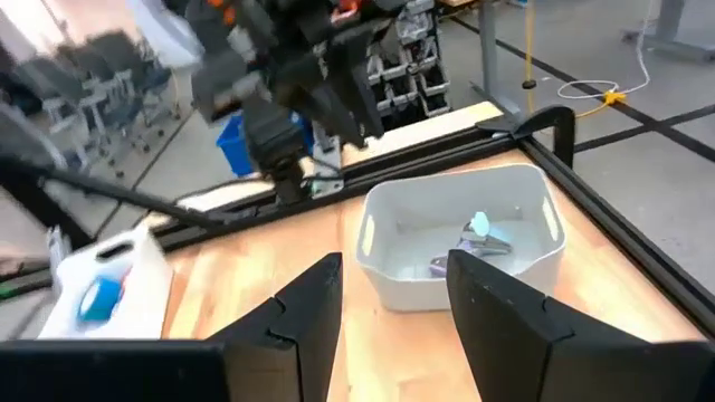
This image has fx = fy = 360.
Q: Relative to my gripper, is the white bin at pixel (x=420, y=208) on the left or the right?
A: Right.
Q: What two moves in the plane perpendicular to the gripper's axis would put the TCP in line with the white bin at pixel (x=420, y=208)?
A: 6 cm to the right, 11 cm down.
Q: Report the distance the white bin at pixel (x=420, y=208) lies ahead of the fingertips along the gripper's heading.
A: About 32 cm.
